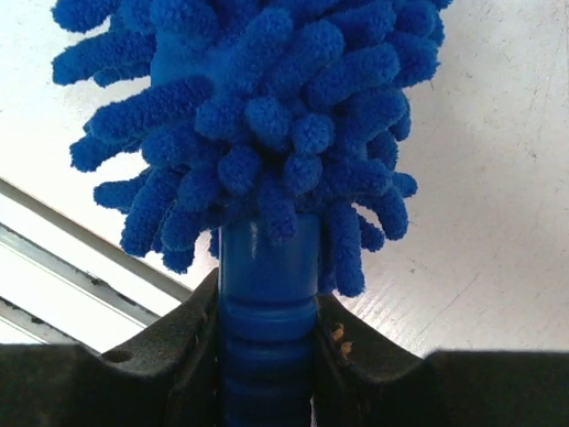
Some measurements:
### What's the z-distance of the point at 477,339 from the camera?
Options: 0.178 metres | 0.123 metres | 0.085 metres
0.178 metres

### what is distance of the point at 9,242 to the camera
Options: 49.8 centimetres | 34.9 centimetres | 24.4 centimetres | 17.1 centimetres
17.1 centimetres

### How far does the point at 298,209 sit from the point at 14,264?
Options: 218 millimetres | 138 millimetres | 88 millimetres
138 millimetres

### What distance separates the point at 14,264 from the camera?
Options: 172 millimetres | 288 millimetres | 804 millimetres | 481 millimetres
172 millimetres

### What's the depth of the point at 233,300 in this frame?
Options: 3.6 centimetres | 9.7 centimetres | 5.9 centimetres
9.7 centimetres

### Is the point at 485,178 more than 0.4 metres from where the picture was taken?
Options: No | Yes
No

